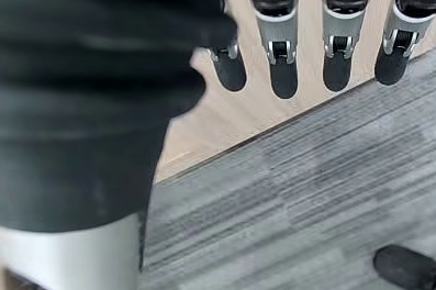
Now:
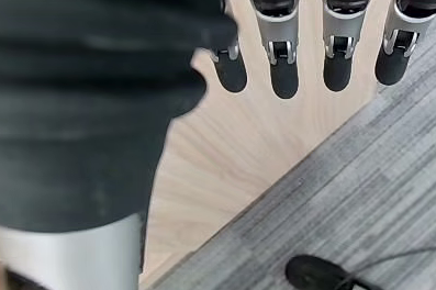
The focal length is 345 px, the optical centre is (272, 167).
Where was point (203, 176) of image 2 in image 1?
hidden
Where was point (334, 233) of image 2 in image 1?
[351, 175]
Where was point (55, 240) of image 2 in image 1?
on the gripper
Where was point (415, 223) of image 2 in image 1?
out of view
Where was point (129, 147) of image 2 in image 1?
on the gripper
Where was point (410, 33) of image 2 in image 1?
on the gripper
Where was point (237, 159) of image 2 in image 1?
hidden
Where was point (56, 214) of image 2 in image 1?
on the gripper
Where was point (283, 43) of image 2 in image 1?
on the gripper
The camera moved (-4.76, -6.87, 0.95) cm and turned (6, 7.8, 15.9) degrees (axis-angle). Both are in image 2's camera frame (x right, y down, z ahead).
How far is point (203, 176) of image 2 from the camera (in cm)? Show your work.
In image 1: hidden, so can't triangulate
Depth by eye ~ 37.5 cm
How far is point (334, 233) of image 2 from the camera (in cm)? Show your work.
In image 1: (351, 175)
Lens distortion: small
With the camera's turn undone = (351, 175) rotated by (-6, -7.8, -15.9) degrees = (308, 195)
Shift in y = 195 - 233 = -38 px
Pixels from centre = 195 - 167 = 28 px
Depth = (focal length * move down - pixels from centre * move ahead) / shift = (345 * (-6.87) - 28 * 0.95) / (-38) = (-2370.15 - 26.6) / (-38) = -2396.75 / (-38) = 63.1 cm
